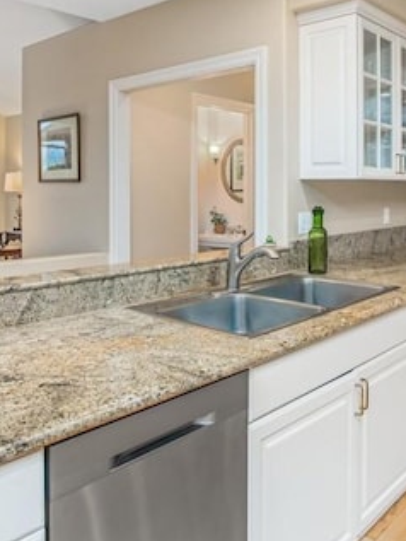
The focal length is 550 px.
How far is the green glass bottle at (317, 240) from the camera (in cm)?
273.6
